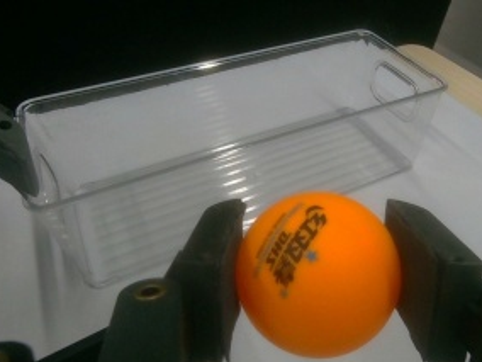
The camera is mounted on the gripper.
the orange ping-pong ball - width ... 3.6 centimeters.
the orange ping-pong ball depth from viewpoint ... 7.4 centimeters.
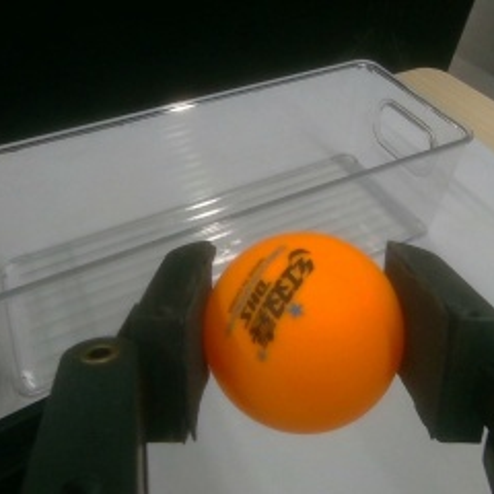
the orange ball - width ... 3.6 centimeters.
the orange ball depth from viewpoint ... 7.3 centimeters.
